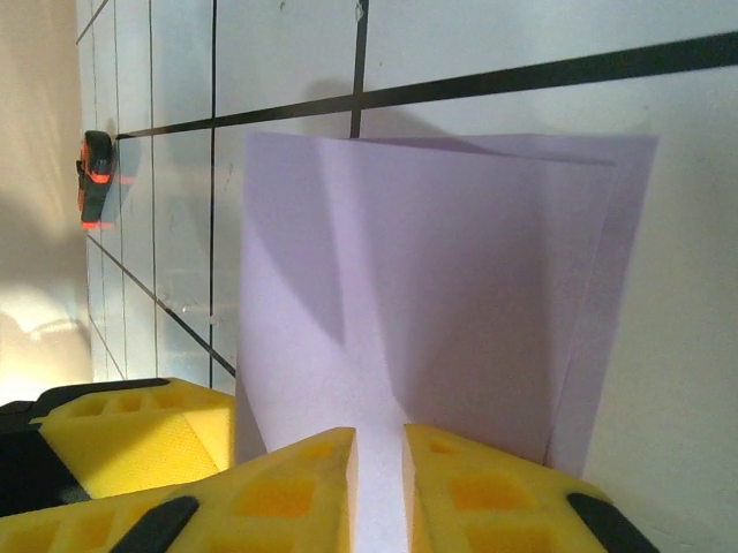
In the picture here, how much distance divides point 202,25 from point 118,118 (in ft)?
0.612

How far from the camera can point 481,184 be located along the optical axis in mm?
85

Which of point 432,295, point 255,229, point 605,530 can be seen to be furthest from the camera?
point 255,229

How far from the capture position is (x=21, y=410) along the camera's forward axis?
0.140m

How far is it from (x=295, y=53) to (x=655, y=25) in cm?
10.0

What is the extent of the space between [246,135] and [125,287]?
0.255 meters

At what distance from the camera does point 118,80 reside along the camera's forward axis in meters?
0.331

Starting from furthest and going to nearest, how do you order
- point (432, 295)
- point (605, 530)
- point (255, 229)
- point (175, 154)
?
1. point (175, 154)
2. point (255, 229)
3. point (432, 295)
4. point (605, 530)

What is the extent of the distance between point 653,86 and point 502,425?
0.060 m

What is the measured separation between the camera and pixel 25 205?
53.3 centimetres

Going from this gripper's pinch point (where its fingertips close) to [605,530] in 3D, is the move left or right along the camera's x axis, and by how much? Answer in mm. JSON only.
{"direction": "right", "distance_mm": 27}

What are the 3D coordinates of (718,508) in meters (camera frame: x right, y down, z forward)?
(0.046, 0.030, 0.059)

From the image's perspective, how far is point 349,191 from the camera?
115 mm

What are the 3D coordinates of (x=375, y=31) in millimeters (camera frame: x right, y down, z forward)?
(2, -58, 105)

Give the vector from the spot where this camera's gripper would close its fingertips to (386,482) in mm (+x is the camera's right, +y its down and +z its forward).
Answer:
(2, 15, 18)

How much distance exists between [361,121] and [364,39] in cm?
1.9

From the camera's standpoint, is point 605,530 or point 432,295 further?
point 432,295

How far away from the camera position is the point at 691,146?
0.192ft

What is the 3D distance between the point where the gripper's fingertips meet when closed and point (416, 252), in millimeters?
42

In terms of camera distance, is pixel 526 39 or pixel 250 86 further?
pixel 250 86

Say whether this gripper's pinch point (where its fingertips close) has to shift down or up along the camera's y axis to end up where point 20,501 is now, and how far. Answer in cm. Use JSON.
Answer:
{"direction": "down", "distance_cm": 3.1}

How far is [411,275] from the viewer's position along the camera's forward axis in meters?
0.101

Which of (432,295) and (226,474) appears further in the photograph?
(432,295)

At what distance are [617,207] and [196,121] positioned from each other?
0.188 m

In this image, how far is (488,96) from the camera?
0.269 feet

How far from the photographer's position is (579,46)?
0.069 m

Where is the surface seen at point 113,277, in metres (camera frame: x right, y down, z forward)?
(-0.223, -0.004, 0.396)
